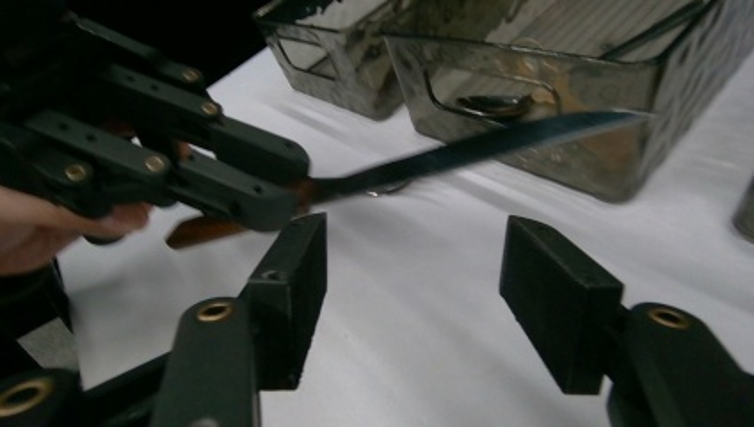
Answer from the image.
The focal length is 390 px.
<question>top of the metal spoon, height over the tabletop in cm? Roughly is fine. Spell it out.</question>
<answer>Five centimetres.</answer>
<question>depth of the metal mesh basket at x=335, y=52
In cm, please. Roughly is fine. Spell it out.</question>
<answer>Twenty-eight centimetres.</answer>
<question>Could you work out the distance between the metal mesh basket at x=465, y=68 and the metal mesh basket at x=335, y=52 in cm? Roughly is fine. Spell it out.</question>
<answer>Twelve centimetres.</answer>
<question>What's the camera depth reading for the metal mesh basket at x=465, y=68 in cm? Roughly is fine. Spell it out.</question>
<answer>Twenty centimetres.</answer>
